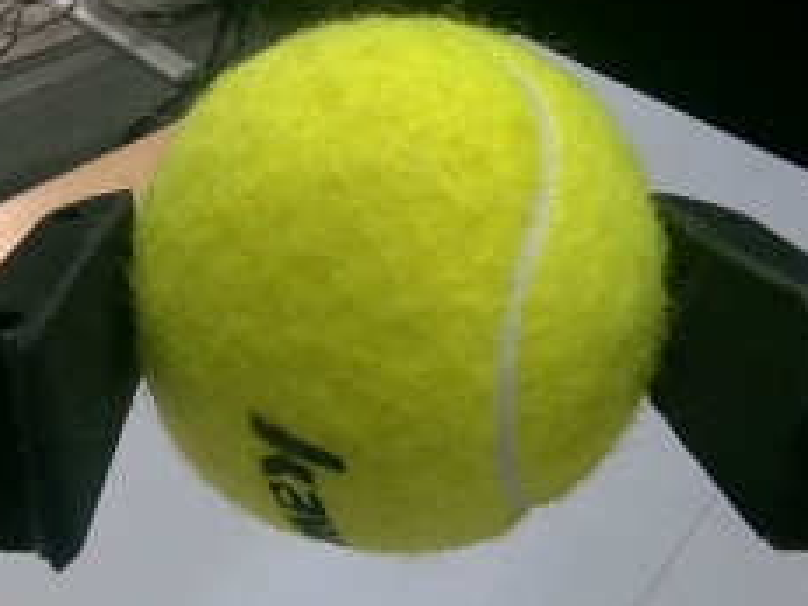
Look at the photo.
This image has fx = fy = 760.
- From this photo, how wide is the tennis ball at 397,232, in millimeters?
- I'd put it at 66 mm.
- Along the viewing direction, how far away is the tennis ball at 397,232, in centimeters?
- 7.9 cm.
